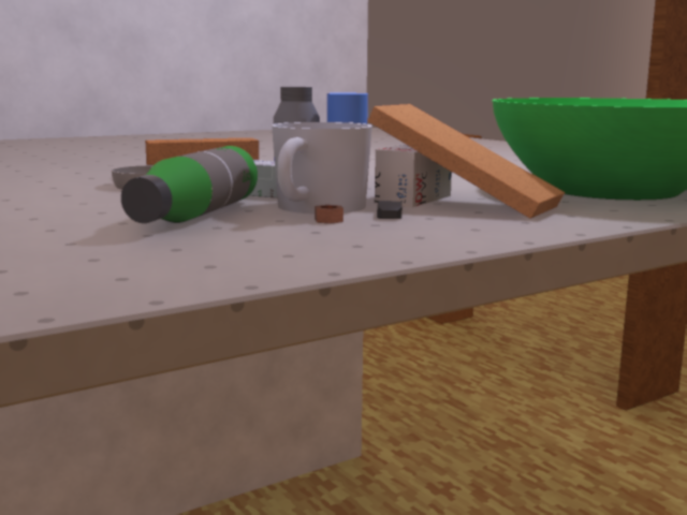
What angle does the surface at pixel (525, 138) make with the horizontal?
Approx. 60°.
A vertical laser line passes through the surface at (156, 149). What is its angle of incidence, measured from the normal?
Approx. 90°.
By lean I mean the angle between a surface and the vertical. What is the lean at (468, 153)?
Approx. 65°.
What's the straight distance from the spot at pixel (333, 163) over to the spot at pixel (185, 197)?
Approx. 5 in.
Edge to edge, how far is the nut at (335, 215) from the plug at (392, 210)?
Approx. 1 in.
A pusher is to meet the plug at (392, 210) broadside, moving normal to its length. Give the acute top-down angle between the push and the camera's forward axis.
Approx. 86°.
